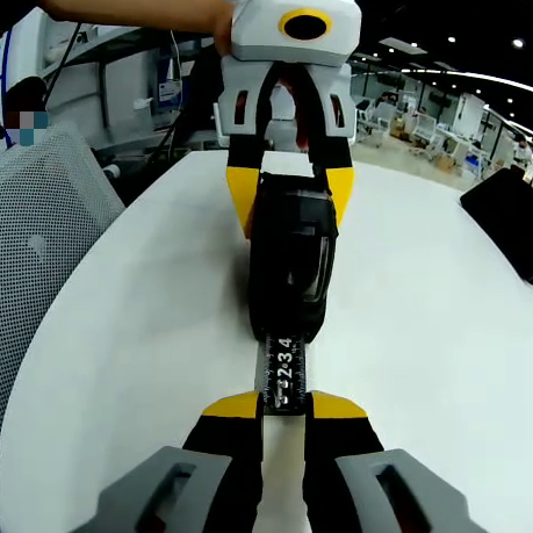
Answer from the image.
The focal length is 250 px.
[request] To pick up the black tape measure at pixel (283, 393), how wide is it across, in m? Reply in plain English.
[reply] Width-wise, the black tape measure at pixel (283, 393) comes in at 0.021 meters.
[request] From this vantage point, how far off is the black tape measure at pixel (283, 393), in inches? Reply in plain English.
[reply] The camera sees the black tape measure at pixel (283, 393) at a depth of 4.6 inches.
